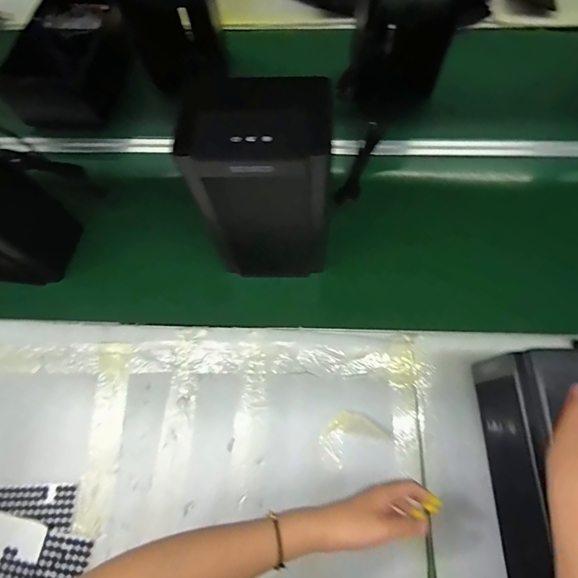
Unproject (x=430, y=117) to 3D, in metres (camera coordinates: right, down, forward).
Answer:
(0.350, -0.425, 0.893)

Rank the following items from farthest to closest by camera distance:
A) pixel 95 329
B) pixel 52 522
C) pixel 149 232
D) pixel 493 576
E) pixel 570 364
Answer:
pixel 149 232 > pixel 95 329 > pixel 52 522 > pixel 493 576 > pixel 570 364

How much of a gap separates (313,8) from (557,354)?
42.25 inches

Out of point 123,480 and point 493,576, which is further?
point 123,480

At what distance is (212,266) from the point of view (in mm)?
935

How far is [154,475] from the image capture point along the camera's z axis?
64.3cm

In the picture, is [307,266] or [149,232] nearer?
[307,266]

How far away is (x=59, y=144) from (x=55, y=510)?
75.8cm

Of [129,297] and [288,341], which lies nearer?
[288,341]

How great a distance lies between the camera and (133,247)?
86.9cm

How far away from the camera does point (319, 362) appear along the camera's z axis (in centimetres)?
67.3

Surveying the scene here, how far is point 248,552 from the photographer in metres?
0.398

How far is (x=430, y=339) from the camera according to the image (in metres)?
0.666

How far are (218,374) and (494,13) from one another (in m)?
1.139

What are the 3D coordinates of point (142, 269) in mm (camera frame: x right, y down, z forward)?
(-341, -49, 902)

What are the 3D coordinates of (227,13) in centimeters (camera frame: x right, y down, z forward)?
(-17.4, -77.8, 100.2)

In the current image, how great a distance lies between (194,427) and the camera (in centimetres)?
66.2

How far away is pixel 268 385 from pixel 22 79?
0.878 metres

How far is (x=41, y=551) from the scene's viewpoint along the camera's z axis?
0.610 metres

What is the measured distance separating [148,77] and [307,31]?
0.444 metres

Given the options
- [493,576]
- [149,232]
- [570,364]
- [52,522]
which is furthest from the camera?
[149,232]

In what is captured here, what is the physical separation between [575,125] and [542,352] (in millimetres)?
653

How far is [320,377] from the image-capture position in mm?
666
